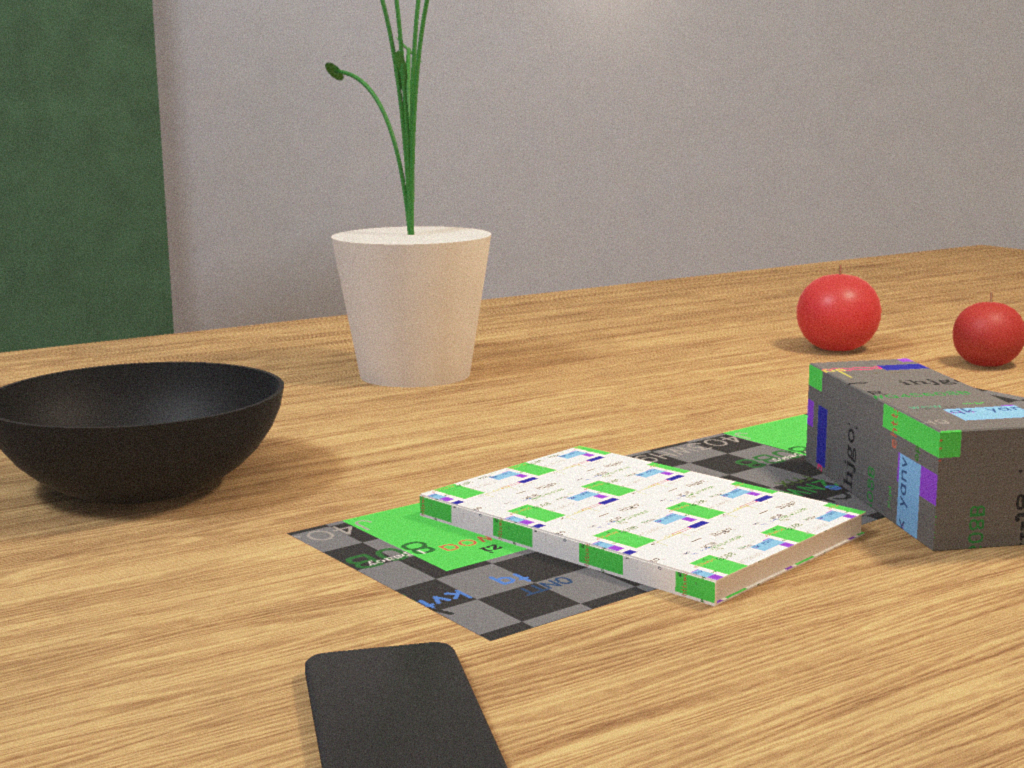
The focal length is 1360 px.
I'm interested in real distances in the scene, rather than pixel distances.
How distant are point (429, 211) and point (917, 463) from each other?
2.974 meters

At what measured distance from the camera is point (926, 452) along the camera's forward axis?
784mm

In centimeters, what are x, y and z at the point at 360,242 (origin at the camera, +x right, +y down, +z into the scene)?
(-13.2, -12.3, 118.3)

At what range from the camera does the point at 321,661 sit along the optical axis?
24.58 inches

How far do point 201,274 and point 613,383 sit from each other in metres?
2.677

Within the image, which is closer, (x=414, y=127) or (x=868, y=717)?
(x=868, y=717)

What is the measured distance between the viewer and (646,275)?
3.741m

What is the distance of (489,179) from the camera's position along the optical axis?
3674mm

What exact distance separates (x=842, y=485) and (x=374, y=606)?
35.4cm

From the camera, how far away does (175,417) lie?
1001 mm

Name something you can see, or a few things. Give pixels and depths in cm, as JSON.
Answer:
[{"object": "book", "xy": [646, 521], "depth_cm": 79.7}, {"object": "box", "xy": [920, 450], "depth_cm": 79.2}]

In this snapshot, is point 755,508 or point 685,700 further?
point 755,508

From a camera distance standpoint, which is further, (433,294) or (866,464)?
(433,294)

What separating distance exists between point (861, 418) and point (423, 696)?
0.402 m

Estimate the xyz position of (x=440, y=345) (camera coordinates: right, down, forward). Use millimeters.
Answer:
(-63, -34, 1208)

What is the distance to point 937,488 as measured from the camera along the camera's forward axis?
774 millimetres

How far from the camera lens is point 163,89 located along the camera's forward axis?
360.3 centimetres

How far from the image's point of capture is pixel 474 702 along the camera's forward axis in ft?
1.908
